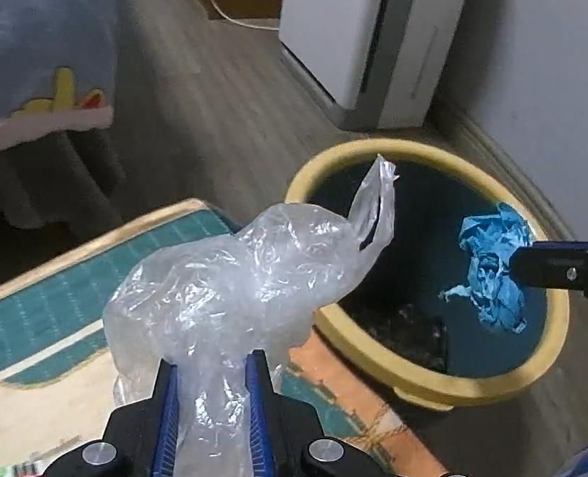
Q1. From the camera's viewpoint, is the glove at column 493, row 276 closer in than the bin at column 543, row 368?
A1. yep

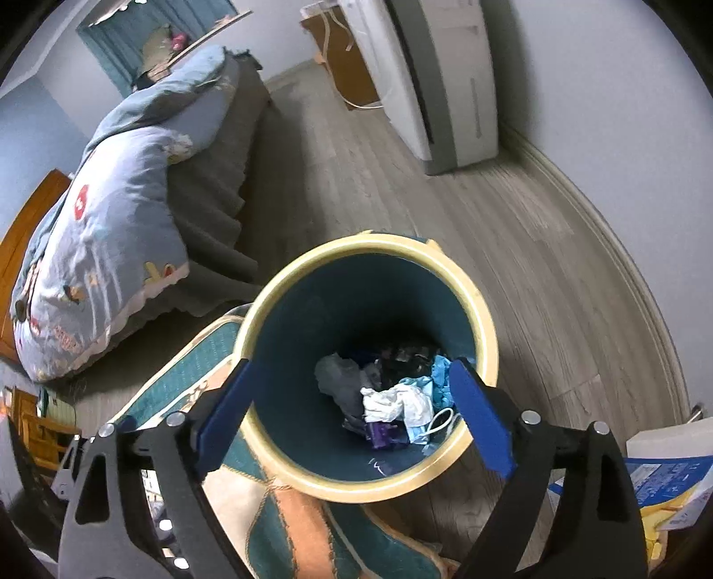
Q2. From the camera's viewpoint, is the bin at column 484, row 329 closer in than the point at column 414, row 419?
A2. yep

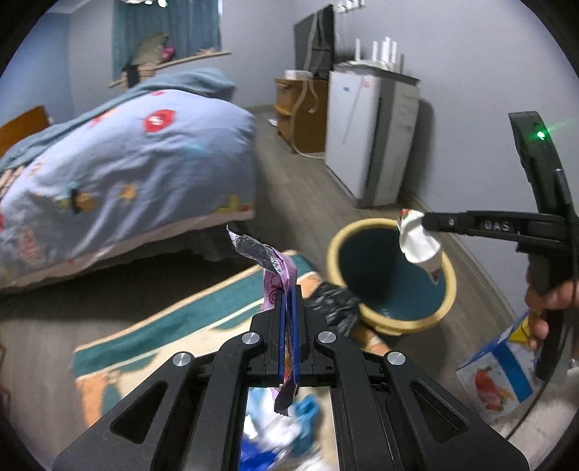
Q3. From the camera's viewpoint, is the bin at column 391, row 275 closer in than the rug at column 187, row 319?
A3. nope

